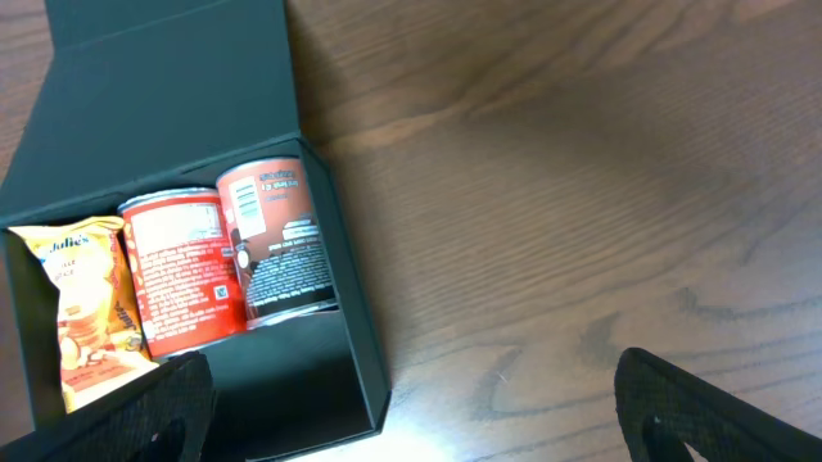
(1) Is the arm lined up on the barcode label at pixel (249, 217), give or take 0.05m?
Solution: No
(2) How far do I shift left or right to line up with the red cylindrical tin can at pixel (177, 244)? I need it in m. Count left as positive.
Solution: +0.145
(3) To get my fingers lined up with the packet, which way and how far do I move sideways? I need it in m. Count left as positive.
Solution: +0.182
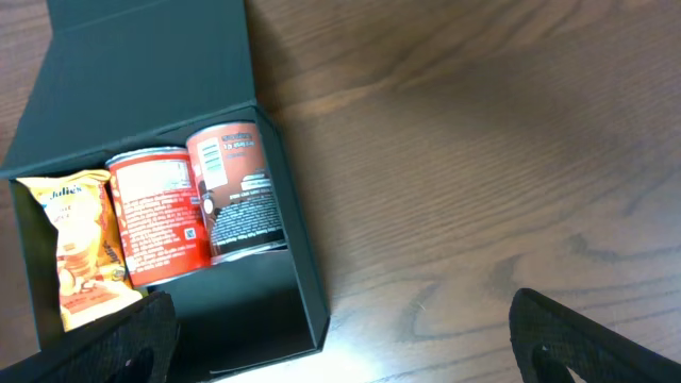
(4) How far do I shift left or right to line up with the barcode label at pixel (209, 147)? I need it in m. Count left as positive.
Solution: +0.098
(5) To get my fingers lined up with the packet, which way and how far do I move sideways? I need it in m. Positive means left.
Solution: +0.177
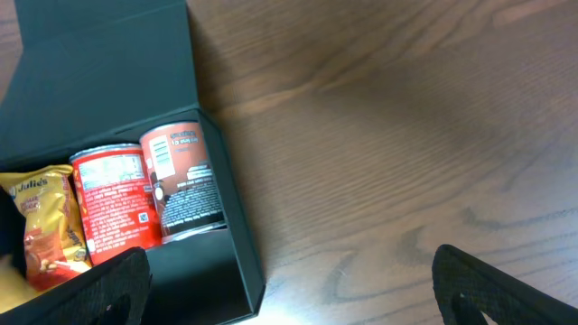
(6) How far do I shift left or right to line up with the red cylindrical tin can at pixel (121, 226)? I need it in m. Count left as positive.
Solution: +0.144
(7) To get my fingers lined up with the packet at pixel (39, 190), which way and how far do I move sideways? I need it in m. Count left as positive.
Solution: +0.213
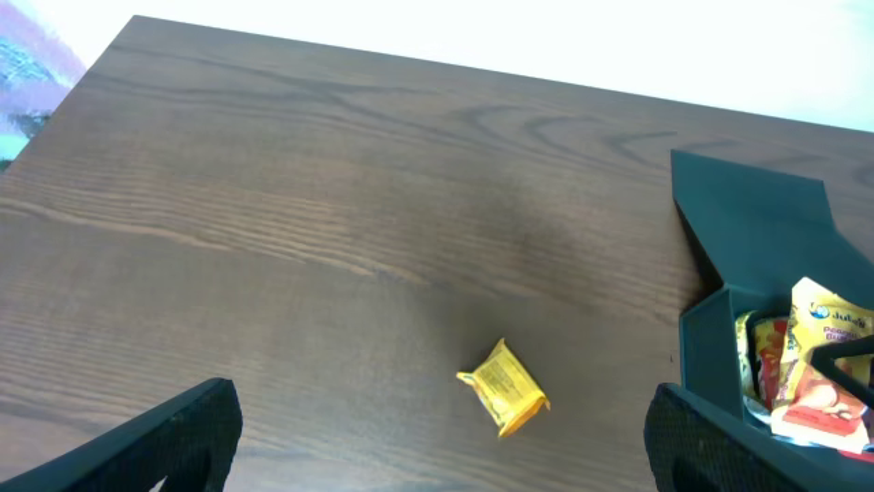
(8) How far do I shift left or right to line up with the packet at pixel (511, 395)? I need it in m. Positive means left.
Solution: -0.064
